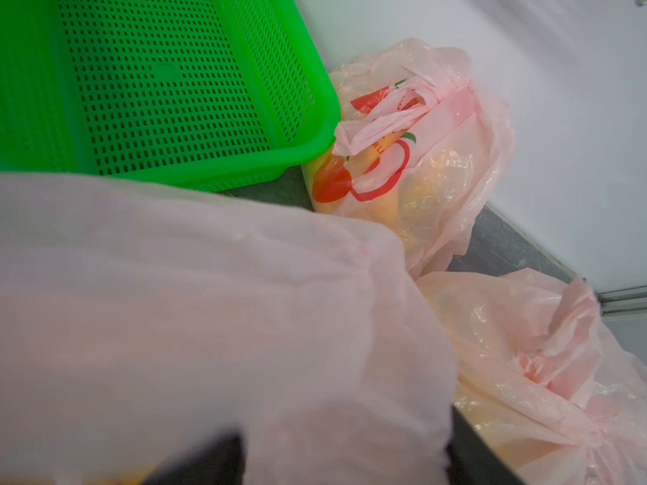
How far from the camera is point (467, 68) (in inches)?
10.15

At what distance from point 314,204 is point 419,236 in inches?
4.33

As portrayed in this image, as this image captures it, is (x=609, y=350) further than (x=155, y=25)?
No

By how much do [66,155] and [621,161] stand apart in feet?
2.025

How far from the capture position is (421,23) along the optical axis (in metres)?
0.332

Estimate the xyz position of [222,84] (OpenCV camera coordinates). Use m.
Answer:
(-0.126, -0.186, 0.341)

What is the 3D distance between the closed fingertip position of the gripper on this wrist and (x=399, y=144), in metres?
0.207

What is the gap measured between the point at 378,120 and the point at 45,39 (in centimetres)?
33.6

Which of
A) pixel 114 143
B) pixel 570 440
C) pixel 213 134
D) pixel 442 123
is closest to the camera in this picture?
pixel 570 440

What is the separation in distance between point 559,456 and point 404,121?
0.253 metres

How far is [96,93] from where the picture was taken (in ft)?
0.931

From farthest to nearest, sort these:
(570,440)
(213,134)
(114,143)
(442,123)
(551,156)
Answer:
(551,156)
(213,134)
(114,143)
(442,123)
(570,440)

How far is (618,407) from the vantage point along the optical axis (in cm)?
16.5

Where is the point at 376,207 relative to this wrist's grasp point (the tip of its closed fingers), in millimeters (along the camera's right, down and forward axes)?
(47, -80, 156)

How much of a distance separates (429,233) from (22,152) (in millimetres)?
332

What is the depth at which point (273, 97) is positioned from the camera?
0.332m

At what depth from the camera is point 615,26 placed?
0.258 m

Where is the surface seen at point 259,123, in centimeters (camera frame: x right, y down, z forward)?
(-8.0, -13.9, 34.0)

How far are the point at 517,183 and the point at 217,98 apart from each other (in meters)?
0.450

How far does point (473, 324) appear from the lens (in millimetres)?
211

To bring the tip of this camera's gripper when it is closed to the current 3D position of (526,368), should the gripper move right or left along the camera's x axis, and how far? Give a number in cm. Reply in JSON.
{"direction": "right", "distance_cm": 13.6}

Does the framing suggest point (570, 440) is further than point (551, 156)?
No

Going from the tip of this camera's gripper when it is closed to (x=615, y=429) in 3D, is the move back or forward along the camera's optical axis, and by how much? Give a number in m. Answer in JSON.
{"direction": "forward", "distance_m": 0.067}

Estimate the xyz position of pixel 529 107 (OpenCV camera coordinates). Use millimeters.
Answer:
(267, -163, 340)

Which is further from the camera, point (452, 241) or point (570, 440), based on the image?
point (452, 241)

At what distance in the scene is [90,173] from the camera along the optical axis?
0.256m

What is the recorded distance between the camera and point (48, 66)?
0.263 m
